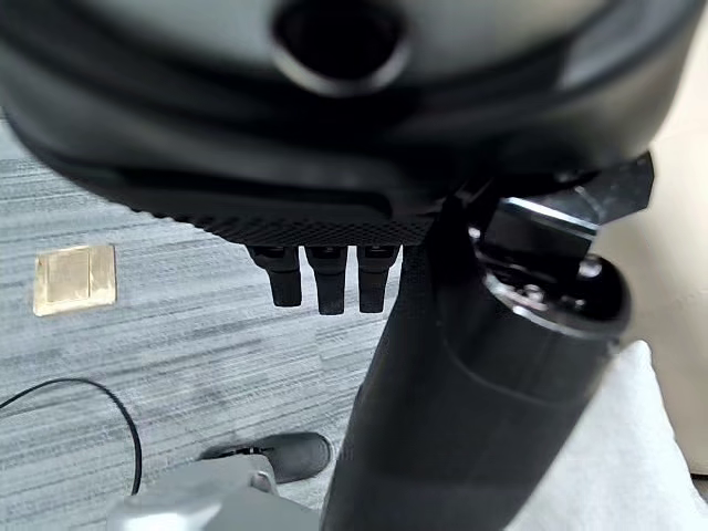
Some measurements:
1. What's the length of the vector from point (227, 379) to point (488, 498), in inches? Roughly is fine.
approx. 23 in
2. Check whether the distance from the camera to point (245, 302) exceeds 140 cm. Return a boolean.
false
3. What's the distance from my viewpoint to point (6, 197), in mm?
approx. 615 mm
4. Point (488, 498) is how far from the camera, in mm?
approx. 79 mm
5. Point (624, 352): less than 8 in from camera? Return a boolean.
false
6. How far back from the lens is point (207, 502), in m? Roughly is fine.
approx. 0.22 m
